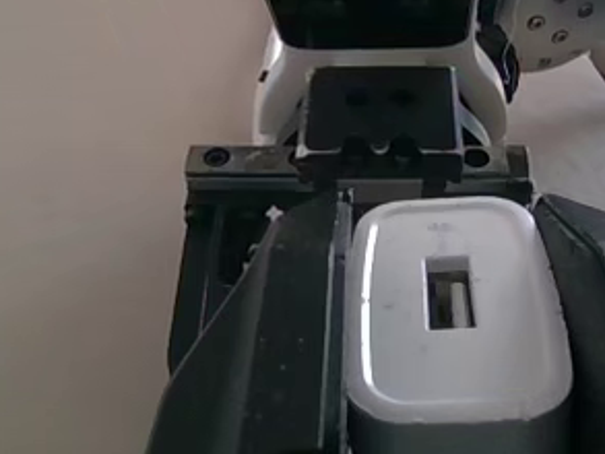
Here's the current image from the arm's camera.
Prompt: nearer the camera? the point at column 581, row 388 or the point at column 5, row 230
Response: point at column 581, row 388

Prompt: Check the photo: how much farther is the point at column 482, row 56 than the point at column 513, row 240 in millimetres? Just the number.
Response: 109

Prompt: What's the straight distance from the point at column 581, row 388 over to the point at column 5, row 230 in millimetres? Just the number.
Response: 236

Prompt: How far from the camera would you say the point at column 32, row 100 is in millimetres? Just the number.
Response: 345

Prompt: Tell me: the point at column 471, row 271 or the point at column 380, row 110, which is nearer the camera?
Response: point at column 471, row 271

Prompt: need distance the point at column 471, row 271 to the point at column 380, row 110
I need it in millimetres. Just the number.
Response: 99

